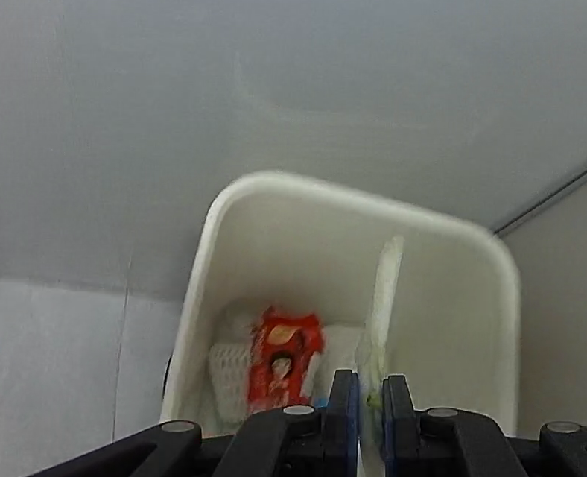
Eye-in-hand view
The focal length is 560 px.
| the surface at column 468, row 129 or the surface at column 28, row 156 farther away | surface at column 28, row 156 |
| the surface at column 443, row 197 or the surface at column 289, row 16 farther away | surface at column 443, row 197 |
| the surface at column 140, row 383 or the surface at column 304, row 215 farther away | surface at column 140, row 383 |
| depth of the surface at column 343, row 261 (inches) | 17.2 |
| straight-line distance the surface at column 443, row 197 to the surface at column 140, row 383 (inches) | 23.0 |
